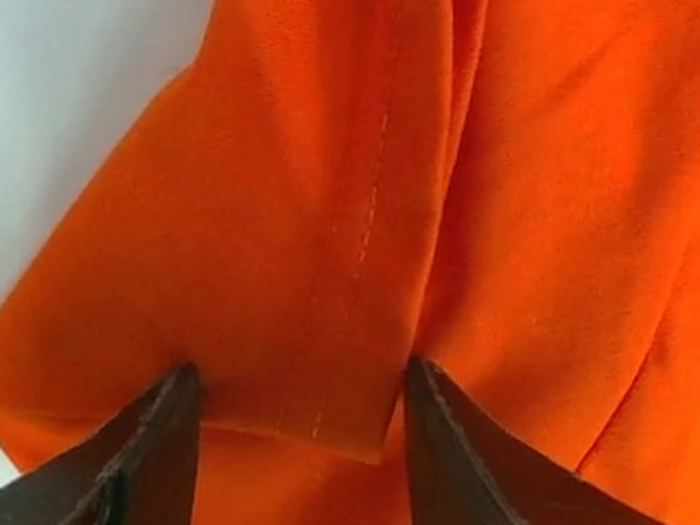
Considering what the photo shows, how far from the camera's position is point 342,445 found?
0.488ft

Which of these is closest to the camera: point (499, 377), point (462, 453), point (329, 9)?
point (462, 453)

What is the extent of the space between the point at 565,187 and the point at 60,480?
3.61 inches

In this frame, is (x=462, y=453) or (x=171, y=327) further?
(x=171, y=327)

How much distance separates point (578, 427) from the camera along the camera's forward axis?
0.152 m

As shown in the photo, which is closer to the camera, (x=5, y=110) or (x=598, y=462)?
(x=5, y=110)

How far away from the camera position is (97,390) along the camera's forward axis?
14.2 centimetres

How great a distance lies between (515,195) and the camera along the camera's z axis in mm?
142

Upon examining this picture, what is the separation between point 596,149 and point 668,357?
4.0cm

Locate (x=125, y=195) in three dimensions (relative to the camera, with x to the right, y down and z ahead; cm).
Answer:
(-3.6, -1.1, 13.4)

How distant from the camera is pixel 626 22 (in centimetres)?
13.8

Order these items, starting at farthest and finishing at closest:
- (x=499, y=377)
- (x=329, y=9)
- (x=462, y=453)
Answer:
(x=499, y=377), (x=329, y=9), (x=462, y=453)

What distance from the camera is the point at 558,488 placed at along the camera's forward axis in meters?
0.092

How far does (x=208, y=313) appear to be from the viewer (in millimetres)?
140

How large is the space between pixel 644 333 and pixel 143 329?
0.279 ft

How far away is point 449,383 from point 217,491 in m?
0.048

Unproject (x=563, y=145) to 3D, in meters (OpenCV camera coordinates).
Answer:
(0.035, -0.019, 0.142)

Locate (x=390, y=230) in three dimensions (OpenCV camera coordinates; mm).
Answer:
(6, -5, 138)

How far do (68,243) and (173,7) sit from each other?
4.1cm

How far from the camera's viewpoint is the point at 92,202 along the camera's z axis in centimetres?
13.5

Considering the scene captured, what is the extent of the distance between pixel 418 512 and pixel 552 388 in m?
0.041

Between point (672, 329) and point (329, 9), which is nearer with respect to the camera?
point (329, 9)

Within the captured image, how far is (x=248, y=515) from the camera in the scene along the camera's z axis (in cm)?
15.5
